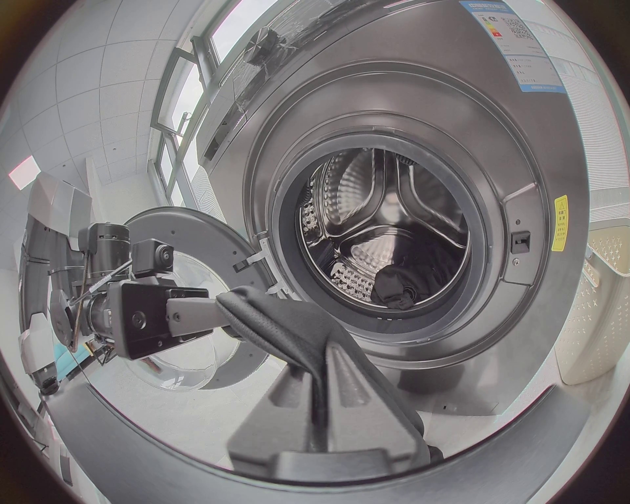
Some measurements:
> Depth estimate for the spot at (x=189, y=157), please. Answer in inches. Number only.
73.0
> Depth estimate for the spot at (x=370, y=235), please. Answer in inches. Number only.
20.1
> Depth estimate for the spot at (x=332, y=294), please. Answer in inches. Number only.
14.5
